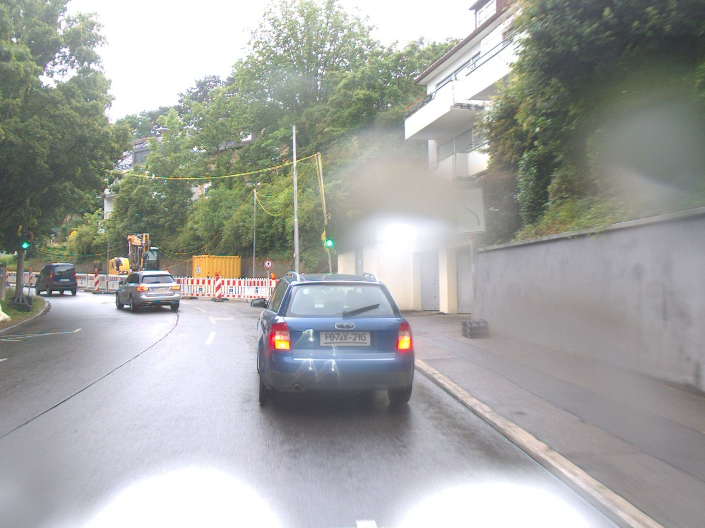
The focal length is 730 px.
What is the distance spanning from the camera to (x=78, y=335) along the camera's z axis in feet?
59.8

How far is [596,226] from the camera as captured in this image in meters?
10.9

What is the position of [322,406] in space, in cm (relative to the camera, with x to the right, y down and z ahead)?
(-30, 136, 726)

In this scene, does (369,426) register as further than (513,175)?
No

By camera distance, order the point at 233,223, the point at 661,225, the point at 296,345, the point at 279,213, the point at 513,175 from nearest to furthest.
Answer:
the point at 296,345 < the point at 661,225 < the point at 513,175 < the point at 279,213 < the point at 233,223

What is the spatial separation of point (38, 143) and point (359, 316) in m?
20.1

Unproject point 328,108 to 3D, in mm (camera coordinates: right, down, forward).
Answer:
(-1487, -9409, 45974)

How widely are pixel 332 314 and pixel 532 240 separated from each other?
7052 mm

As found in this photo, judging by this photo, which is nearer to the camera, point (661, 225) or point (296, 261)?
point (661, 225)

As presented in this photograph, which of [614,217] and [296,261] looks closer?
[614,217]

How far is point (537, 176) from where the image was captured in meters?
14.9

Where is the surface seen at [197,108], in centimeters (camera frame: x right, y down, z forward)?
(-1176, -1126, 5494)

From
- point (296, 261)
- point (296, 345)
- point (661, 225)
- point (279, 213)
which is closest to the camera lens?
point (296, 345)

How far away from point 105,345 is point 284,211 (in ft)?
80.0

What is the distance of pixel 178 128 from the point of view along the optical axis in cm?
5780

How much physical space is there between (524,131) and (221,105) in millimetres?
41918

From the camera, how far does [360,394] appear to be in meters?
7.11

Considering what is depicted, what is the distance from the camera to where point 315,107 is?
149 ft

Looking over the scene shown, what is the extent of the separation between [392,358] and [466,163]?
22.3 meters

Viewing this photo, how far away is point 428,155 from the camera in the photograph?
40764 mm

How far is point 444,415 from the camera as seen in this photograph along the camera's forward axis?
7.26 metres

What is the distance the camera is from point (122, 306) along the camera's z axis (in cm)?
2921

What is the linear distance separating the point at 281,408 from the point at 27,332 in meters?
14.9
